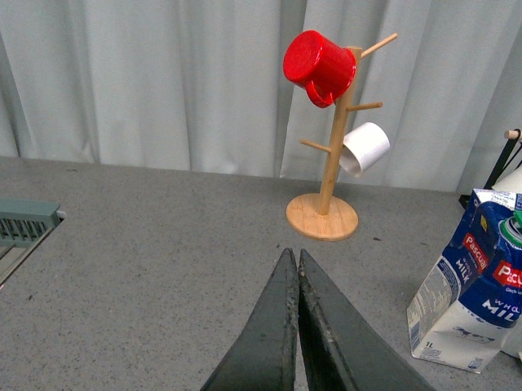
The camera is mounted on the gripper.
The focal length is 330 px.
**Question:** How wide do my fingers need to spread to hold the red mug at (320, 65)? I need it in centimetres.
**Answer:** About 9.2 centimetres across.

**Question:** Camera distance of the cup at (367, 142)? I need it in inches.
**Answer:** Around 20.0 inches.

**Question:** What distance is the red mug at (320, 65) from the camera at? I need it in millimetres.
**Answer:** 388 millimetres.

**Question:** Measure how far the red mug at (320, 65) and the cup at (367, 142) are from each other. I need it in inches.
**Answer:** About 6.7 inches.

